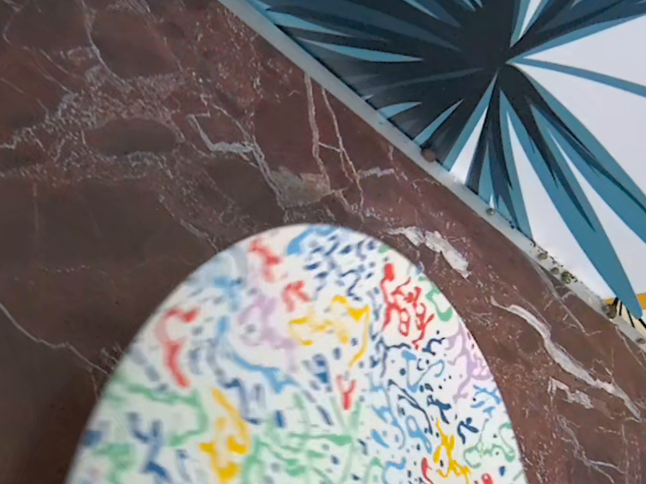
The speckled plate at (307, 452) is at a depth of 21.3 cm.
Judging by eye, the point at (485, 318) is 35.2 cm from the camera.
Checking the point at (217, 222) against the point at (312, 63), the one with less depth is the point at (217, 222).
Comparing the point at (58, 287) and the point at (618, 468), the smaller distance from the camera belongs to the point at (58, 287).
